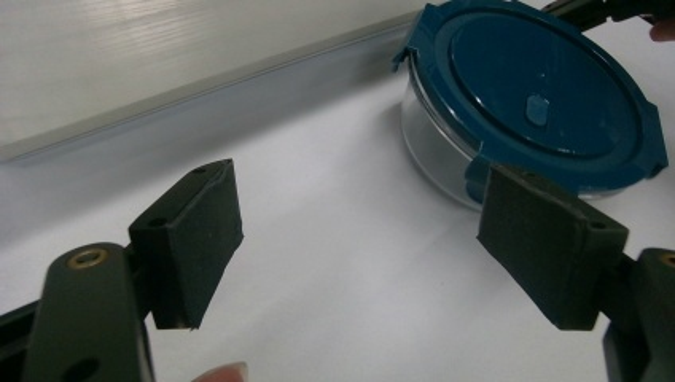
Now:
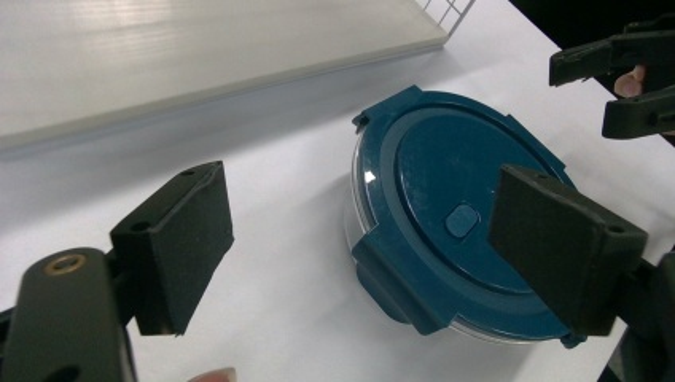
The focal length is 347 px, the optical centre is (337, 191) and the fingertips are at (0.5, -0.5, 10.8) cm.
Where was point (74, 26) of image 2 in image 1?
[80, 24]
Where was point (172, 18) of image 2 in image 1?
[178, 6]
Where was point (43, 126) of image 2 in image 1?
[56, 128]
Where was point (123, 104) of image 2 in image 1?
[134, 98]
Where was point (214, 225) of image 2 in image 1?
[225, 221]
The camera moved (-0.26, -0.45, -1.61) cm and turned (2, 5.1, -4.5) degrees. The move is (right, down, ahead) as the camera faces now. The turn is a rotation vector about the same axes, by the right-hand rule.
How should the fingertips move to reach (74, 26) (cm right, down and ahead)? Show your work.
Match in image 1: (80, 24)
Lens distortion: small
Corrected for the turn = (80, 24) rotated by (-2, -5.1, 4.5) degrees = (49, 6)
Parallax in x = 49 − 74 = -25 px
Pixels from centre = 49 − 337 = -288 px
Depth = (focal length × move right − pixels from centre × move ahead) / parallax = (347 × (-0.26) − (-288) × (-1.61)) / (-25) = (-90.22 − 463.68) / (-25) = -553.9 / (-25) = 22.2 cm
Right of the camera ≈ -17.1 cm
Down from the camera ≈ -10.7 cm
Offset = (right, down, depth) − fingertips = (-17.1, -10.7, 22.2) − (0.5, -0.5, 10.8) = (-17.6, -10.2, 11.4) cm
Between the fingers? no
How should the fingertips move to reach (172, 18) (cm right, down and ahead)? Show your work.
Match in image 1: (178, 6)
Lens distortion: small
Corrected for the turn = (178, 6) rotated by (-2, -5.1, 4.5) degrees = (158, 0)
Parallax in y = 0 − 18 = -18 px
Pixels from centre = 0 − 191 = -191 px
Depth = (focal length × move down − pixels from centre × move ahead) / parallax = (347 × (-0.45) − (-191) × (-1.61)) / (-18) = (-156.15 − 307.51) / (-18) = -463.66 / (-18) = 25.8 cm
Right of the camera ≈ -12.4 cm
Down from the camera ≈ -13.0 cm
Offset = (right, down, depth) − fingertips = (-12.4, -13.0, 25.8) − (0.5, -0.5, 10.8) = (-12.9, -12.5, 15.0) cm
Between the fingers? no
